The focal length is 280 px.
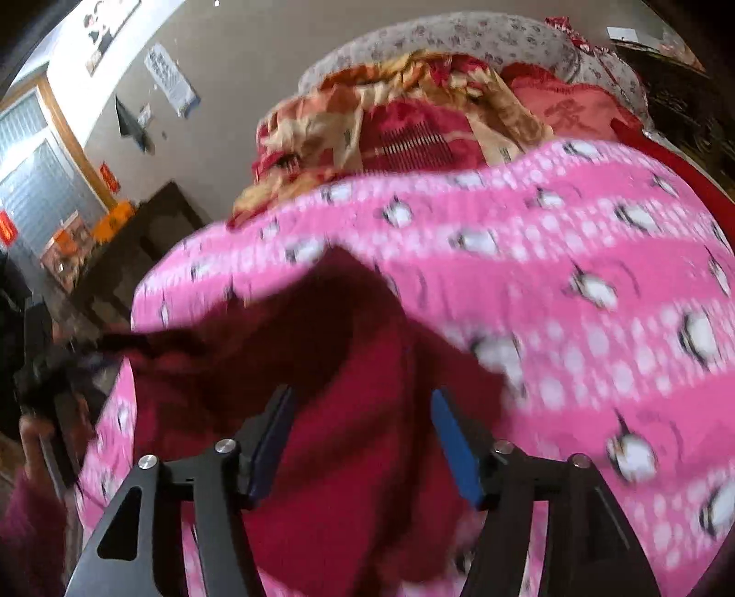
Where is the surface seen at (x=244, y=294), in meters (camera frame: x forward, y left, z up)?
(0.306, 0.136, 0.026)

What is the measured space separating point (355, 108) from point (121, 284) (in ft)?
5.919

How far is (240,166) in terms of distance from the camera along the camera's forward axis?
126.7cm

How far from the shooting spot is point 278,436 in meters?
0.091

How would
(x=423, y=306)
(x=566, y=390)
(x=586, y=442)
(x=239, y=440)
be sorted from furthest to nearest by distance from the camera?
(x=423, y=306) > (x=566, y=390) > (x=586, y=442) > (x=239, y=440)

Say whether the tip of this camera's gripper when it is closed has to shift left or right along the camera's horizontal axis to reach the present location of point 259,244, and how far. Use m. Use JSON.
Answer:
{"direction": "left", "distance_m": 0.147}

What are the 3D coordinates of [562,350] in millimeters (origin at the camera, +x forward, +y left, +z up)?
(167, -146, -25)

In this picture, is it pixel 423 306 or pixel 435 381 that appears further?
pixel 423 306

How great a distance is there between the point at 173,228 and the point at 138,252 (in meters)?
0.565

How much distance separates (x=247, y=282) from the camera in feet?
1.040

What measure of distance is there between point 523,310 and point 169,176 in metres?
2.012

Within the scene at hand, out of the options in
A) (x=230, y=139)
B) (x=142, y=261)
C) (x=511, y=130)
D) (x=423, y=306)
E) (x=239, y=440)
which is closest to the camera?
(x=239, y=440)

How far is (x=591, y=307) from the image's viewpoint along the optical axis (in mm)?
165

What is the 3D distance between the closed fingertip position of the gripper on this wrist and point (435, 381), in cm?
6.1

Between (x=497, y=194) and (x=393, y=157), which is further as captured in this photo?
(x=393, y=157)

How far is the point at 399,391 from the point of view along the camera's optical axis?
6.28 inches

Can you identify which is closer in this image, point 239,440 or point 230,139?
point 239,440

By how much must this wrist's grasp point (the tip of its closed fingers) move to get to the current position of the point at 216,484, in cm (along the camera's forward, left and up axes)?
(-7.3, 3.9, -0.7)

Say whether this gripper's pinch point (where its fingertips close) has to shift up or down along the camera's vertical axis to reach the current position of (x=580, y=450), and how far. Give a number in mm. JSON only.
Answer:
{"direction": "down", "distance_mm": 55}

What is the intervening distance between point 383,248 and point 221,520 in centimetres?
27.5

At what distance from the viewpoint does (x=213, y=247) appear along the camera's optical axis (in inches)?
17.16

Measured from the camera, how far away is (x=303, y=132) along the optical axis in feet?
1.763

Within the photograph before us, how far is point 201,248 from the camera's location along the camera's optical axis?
45.6 cm

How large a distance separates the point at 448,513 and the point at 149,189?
90.05 inches

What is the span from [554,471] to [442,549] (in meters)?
0.103

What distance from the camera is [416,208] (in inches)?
12.77

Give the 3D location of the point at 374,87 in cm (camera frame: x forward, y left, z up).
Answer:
(53.4, -2.9, 57.7)
